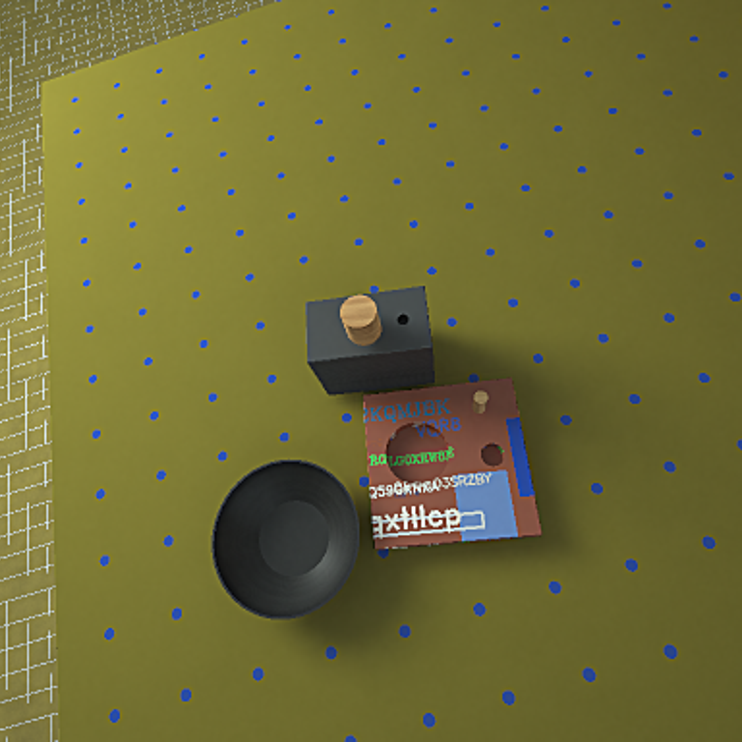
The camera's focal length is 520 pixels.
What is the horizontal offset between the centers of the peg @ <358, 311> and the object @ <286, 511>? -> 14.1 cm.
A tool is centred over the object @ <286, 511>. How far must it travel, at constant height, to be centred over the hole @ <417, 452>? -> 10.5 cm.
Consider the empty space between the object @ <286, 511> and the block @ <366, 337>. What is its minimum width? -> 5.7 cm.
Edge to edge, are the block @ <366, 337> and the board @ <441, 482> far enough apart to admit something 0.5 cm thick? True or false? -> True.
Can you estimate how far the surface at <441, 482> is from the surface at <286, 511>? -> 11.3 cm.
